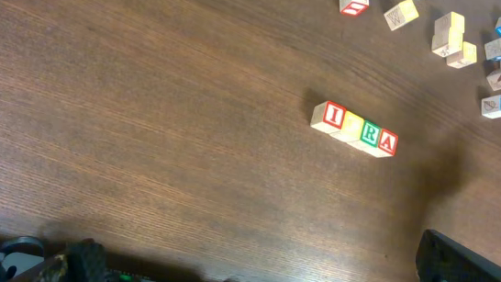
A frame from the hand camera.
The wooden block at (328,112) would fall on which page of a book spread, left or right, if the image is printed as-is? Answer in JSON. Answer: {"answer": "right"}
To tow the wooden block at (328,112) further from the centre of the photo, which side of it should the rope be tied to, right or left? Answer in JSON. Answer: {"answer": "right"}
